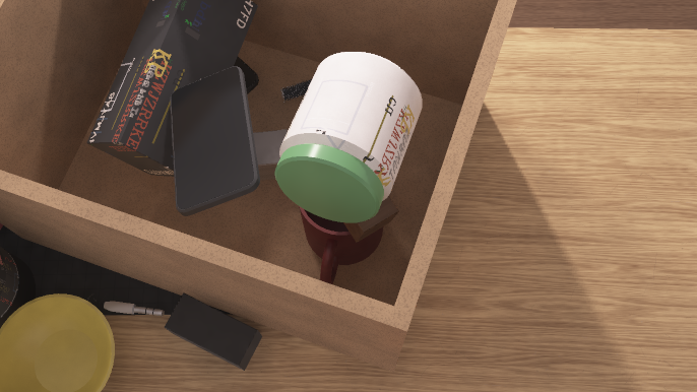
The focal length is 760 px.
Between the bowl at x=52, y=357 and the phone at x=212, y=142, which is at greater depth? the bowl
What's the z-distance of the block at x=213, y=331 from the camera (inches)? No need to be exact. 27 inches
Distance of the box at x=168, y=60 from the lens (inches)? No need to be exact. 26 inches
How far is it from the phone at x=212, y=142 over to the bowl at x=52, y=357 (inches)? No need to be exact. 11 inches
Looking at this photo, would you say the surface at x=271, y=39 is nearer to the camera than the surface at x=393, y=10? no
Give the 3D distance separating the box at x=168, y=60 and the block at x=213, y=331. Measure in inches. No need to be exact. 10 inches
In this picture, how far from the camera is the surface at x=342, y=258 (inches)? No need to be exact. 29 inches
